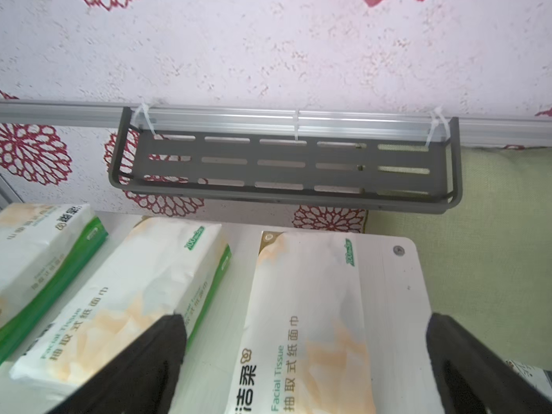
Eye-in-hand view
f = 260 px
The vertical direction in the picture that takes the white tissue pack near (2,276) to the outer white pack near (302,375) is down.
Horizontal centring requires the white tissue pack near (2,276) to move toward the right.
compared to the outer white pack near (302,375), the white tissue pack near (2,276) is more to the left in this shot.
